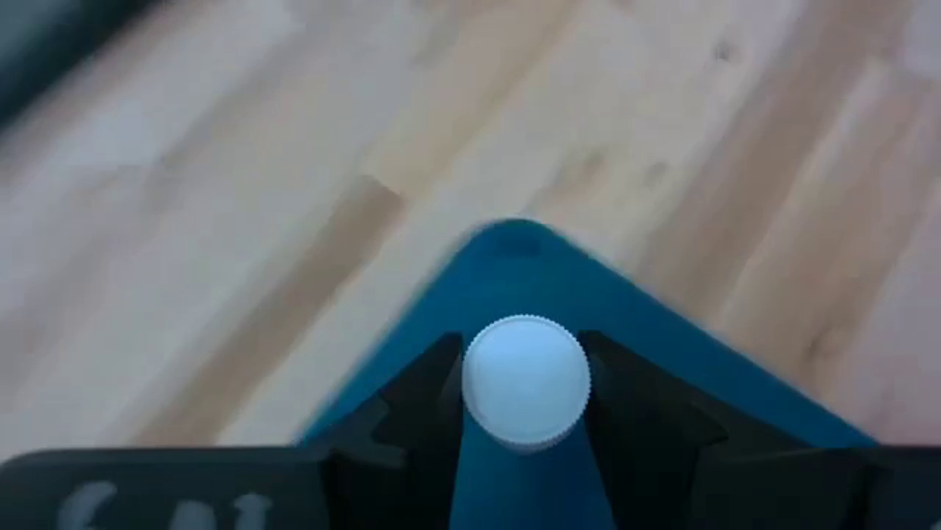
The breadth of the small white-capped medicine bottle is about 1.0 inches.
